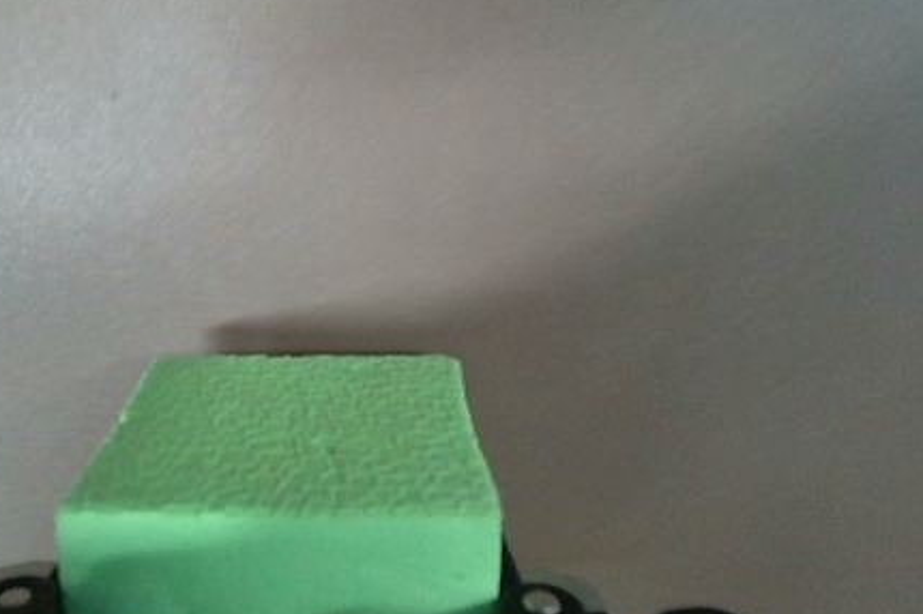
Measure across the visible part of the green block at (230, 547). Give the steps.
Physical size ≈ 6.1 cm
Opposite edges: (59, 547), (499, 547)
Size in the image = 499 - 59 = 440 px
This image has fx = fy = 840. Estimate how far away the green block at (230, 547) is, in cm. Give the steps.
Depth = focal length · physical size / size in the image = 840 · 6.1 / 440 = 11.6 cm
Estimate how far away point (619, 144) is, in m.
0.166
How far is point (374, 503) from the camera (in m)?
0.118
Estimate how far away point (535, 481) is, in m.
0.183
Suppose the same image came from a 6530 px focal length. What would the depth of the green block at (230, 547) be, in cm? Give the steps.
Depth = focal length · physical size / size in the image = 6530 · 6.1 / 440 = 90.5 cm
